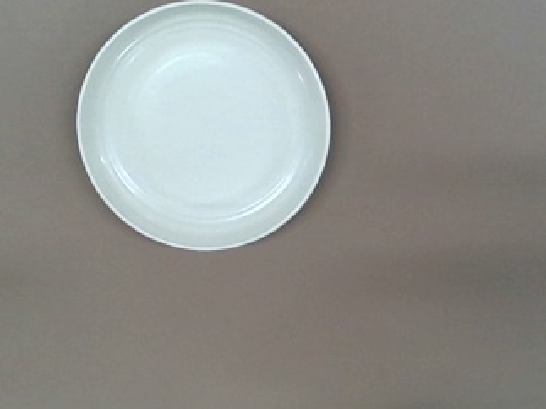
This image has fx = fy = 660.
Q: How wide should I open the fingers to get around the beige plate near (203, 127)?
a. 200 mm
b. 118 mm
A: a
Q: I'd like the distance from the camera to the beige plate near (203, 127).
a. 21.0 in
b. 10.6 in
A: a
